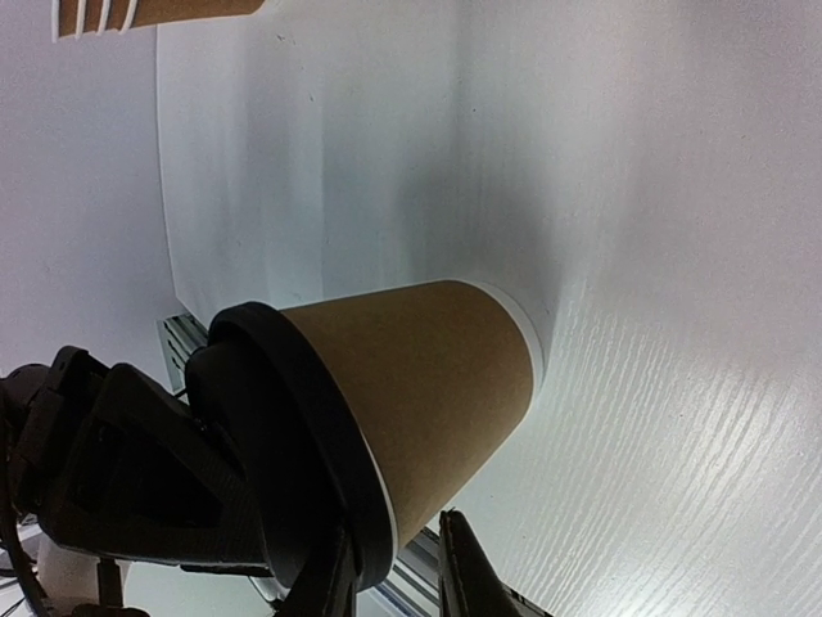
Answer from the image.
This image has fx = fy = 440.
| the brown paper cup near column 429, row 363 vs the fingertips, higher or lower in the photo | higher |
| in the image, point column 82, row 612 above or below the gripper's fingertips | below |
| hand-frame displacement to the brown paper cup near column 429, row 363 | 0.8 cm right / 2.5 cm up / 3.5 cm forward |
